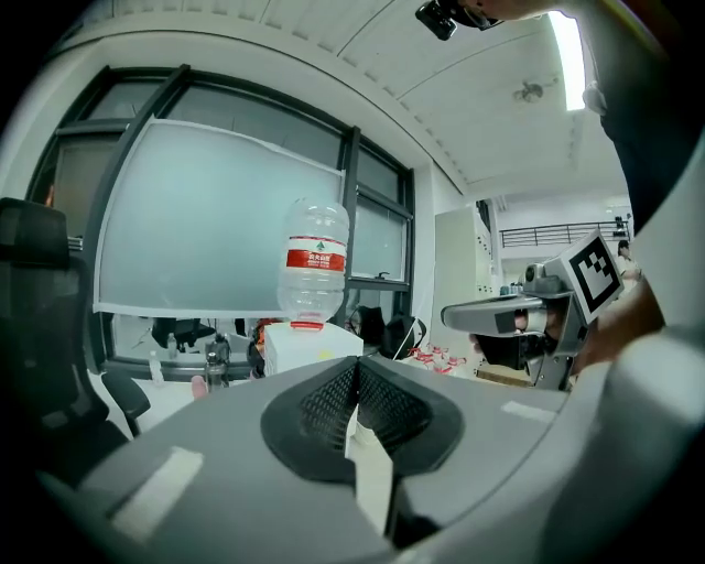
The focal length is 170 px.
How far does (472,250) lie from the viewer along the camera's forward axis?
50.77 inches

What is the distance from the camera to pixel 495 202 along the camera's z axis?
17.242ft

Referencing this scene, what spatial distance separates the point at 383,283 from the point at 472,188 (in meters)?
2.406

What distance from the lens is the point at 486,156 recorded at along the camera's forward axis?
1601 millimetres

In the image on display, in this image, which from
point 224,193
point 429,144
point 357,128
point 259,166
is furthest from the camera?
point 429,144

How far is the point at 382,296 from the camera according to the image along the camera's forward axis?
71.30 inches

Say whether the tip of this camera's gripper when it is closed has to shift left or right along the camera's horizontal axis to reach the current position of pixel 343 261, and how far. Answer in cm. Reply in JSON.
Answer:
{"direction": "left", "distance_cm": 4.8}

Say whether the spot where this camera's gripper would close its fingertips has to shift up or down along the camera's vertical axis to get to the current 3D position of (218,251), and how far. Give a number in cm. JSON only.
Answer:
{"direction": "up", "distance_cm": 21.4}

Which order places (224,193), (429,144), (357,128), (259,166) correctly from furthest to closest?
(429,144)
(357,128)
(259,166)
(224,193)

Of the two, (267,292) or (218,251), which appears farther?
(267,292)

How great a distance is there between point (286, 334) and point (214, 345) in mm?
892

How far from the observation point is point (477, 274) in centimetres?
127.7

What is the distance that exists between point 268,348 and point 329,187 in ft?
4.012

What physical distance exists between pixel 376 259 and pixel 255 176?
46.37 inches

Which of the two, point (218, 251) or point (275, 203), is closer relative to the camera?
point (218, 251)

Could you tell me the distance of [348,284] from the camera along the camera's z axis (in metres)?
1.288

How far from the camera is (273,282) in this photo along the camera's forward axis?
3.360 ft

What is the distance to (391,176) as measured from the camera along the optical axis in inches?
70.56

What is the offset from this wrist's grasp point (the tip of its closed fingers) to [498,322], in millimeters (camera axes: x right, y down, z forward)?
(126, -13, 15)

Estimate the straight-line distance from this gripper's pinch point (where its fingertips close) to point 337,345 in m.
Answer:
0.424

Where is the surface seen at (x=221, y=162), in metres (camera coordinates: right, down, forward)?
(-0.833, -0.735, 0.749)

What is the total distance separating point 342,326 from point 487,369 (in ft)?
6.024

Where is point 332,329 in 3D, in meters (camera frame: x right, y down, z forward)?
(-0.082, 0.184, 0.587)

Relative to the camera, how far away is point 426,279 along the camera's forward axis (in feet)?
5.350

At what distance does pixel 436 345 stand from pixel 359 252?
1.152m

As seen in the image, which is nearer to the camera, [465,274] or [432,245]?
[465,274]

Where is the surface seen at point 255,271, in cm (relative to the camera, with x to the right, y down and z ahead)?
(-62.2, -4.8, 94.8)
